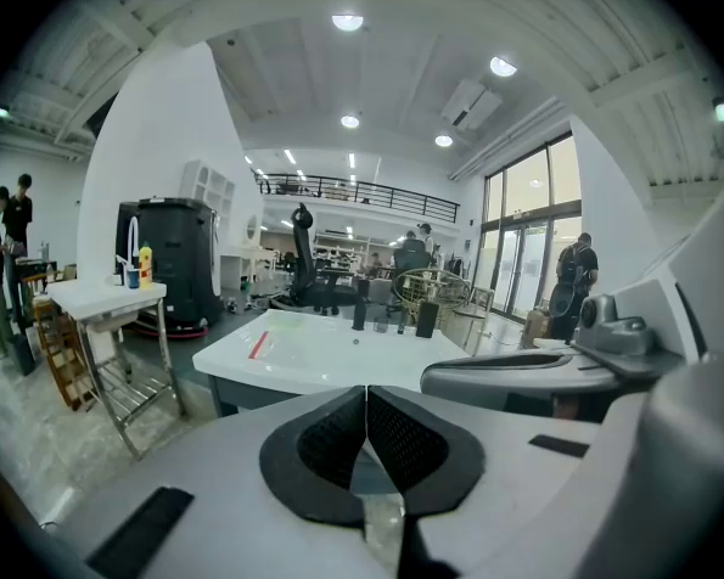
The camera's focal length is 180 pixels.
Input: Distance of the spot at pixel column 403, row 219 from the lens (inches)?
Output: 237.0in
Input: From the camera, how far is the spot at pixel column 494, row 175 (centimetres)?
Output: 465.1cm
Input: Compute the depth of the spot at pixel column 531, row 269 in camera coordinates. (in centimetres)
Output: 337.2cm
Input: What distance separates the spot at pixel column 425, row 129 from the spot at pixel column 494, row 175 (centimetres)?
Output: 264.4cm
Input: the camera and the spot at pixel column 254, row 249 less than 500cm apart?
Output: yes
